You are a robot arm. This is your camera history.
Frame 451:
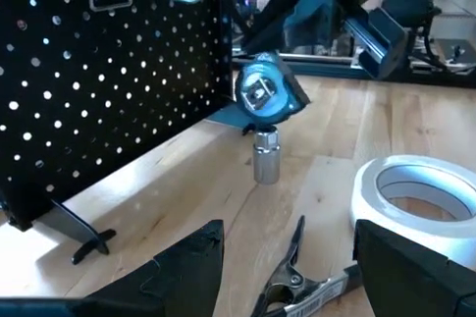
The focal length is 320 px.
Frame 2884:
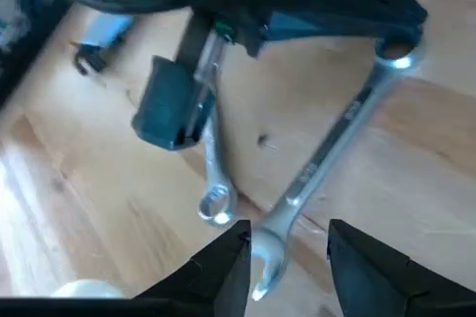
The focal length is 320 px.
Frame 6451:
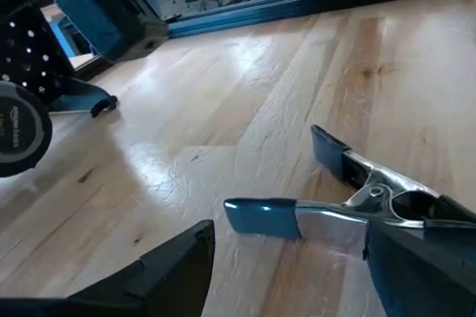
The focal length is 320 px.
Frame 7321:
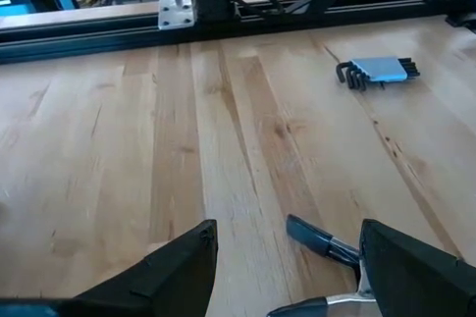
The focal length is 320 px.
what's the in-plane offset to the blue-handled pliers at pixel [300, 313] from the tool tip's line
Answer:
About 1.1 cm to the right and 8.2 cm down.
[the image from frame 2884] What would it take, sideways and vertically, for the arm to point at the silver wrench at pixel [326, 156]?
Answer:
It needs 1.9 cm to the right and 1.4 cm up.
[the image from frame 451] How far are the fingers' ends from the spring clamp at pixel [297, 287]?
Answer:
The fingertips are 10.1 cm from the spring clamp at pixel [297, 287].
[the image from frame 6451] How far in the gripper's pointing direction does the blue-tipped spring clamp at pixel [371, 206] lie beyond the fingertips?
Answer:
Around 1.7 cm to go.
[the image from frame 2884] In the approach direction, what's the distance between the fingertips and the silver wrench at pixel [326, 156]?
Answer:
Approx. 4.9 cm.
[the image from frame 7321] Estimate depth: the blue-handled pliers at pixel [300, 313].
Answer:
Maybe 18.6 cm.
